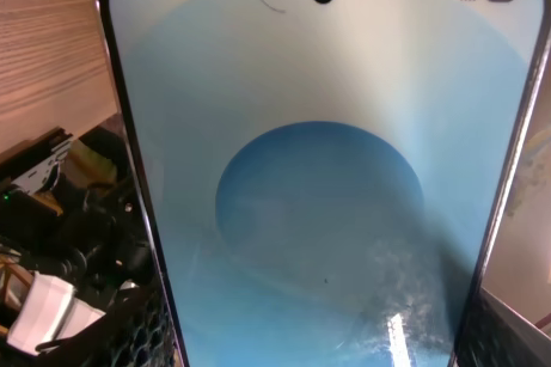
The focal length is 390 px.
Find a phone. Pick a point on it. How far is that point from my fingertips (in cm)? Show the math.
Where the fingertips would meet: pixel (313, 302), depth ≈ 9.5 cm
Phone: pixel (325, 74), depth ≈ 6.4 cm
Ahead = object depth - fingertip depth = 6.4 - 9.5 = -3.1 cm
Right of the fingertips ≈ 0.2 cm
Down from the fingertips ≈ -4.9 cm
Straight-line distance = √(ahead² + right² + down²) = √((-3.1)² + 0.2² + (-4.9)²) = 5.8 cm
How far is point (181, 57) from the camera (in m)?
0.06
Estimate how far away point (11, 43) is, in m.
0.36
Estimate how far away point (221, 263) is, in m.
0.08
